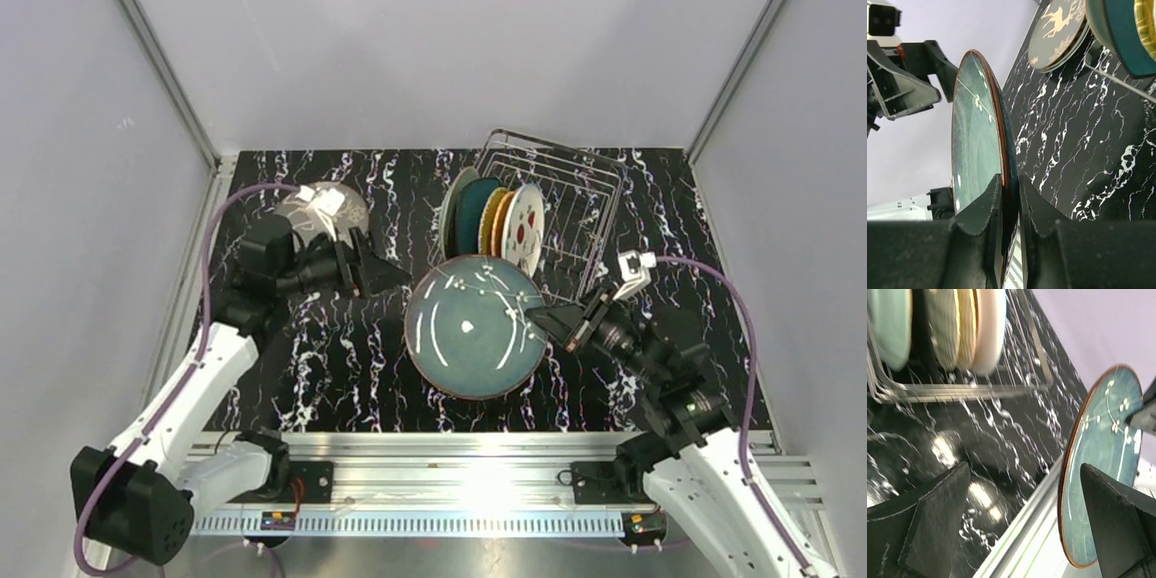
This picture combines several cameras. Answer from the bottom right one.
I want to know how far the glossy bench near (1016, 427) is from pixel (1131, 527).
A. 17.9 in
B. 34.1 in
A
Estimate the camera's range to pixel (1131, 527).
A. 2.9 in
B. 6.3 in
A
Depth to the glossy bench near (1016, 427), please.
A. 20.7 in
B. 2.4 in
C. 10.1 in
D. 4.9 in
A
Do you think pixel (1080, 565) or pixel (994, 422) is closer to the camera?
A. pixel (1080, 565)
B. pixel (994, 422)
A
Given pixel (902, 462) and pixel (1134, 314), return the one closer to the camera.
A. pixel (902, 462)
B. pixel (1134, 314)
A
